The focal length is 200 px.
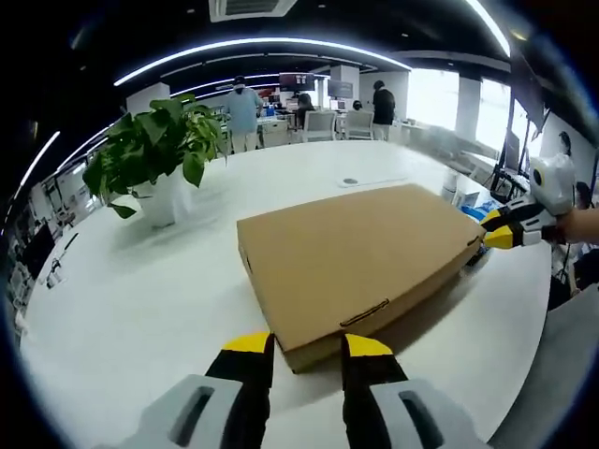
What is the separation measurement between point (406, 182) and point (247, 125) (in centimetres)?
235.8

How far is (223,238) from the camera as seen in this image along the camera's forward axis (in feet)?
1.113

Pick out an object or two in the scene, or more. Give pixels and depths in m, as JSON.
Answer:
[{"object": "shoe box", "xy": [359, 257], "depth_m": 0.161}, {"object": "potted plant", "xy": [154, 154], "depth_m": 0.249}]

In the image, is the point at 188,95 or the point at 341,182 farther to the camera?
the point at 341,182

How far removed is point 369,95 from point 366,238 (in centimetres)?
607.2

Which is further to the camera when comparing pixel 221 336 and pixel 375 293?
pixel 221 336

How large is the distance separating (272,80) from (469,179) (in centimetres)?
657.3

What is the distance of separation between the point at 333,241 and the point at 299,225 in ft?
0.135

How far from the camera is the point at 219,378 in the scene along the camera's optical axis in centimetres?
5.9

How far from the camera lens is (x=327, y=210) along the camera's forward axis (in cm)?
21.7

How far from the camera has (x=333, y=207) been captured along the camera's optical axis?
8.74 inches

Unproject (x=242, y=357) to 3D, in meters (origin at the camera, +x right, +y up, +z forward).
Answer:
(-0.031, -0.052, 0.077)

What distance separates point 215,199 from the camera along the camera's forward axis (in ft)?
1.526

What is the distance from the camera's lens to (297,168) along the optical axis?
0.613 m

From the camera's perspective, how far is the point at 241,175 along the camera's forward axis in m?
0.595

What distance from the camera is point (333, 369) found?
17.1 cm

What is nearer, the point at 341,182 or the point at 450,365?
the point at 450,365

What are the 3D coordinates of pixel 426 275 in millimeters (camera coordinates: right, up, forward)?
(98, -26, 144)
